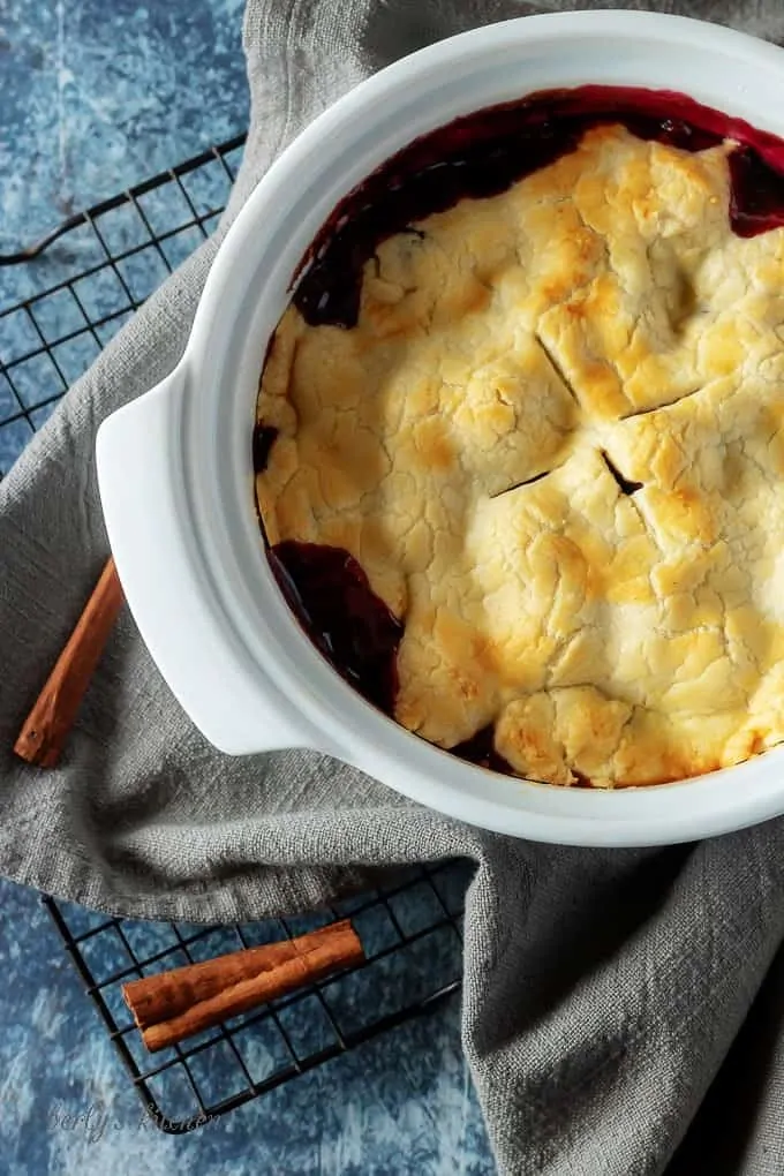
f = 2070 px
**How far off is the metal grid rack @ 291,1020 from the cinnamon stick @ 235,982, in cm? Leave out the unit.**
3.5

**Tell me the distance from the viewpoint to the metal grid rack @ 291,1020. In cm, please. Leave out the unit.**
69.6

**From where this photo was taken, how far away is the cinnamon stick @ 235,982, in cm? Leave out the unit.**
67.1

**Let me check the distance from the ceramic baking dish handle @ 181,579 to the spot at 502,324. In cm, please. Leave out the unit.**
11.6

